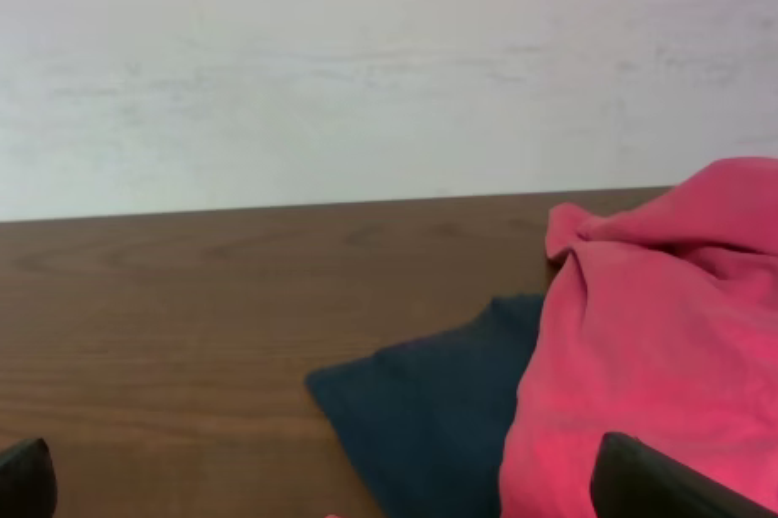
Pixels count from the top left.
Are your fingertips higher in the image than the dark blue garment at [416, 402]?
No.

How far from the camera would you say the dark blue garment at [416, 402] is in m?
About 0.334 meters.

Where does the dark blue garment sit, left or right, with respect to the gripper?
Right, that's it.

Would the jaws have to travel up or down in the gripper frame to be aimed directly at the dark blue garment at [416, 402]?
Move down.

